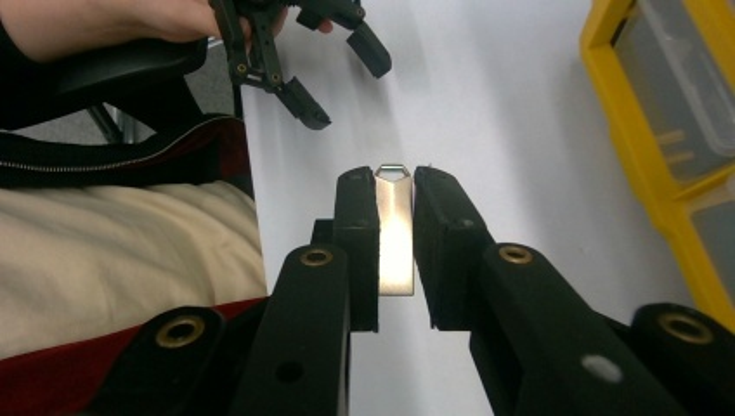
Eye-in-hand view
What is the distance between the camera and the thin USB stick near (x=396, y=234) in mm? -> Around 96 mm
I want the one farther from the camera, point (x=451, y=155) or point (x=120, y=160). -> Point (x=120, y=160)
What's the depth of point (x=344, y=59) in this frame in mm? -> Around 357 mm
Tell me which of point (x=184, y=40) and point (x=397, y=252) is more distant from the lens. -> Point (x=184, y=40)
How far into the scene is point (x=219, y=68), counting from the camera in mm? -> Around 1223 mm
